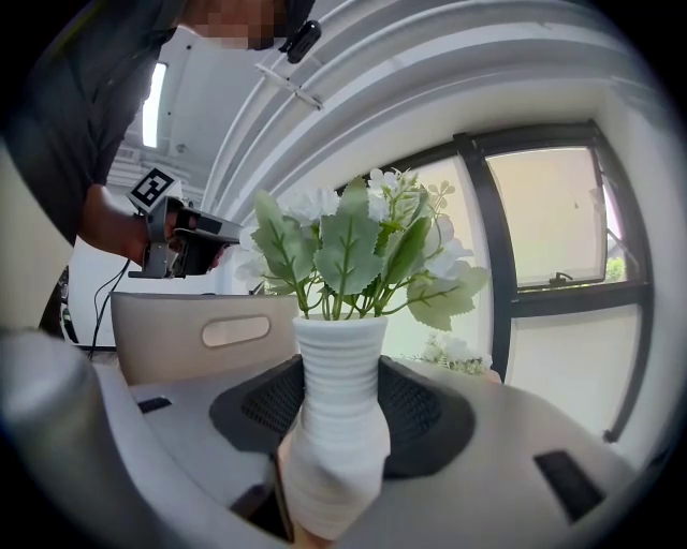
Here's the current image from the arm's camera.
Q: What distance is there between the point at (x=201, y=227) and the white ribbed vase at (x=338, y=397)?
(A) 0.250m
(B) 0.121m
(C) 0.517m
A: (A)
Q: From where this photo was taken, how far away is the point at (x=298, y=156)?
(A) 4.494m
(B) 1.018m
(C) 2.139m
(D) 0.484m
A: (B)
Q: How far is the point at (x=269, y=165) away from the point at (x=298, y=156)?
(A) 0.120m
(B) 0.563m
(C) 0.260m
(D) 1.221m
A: (C)
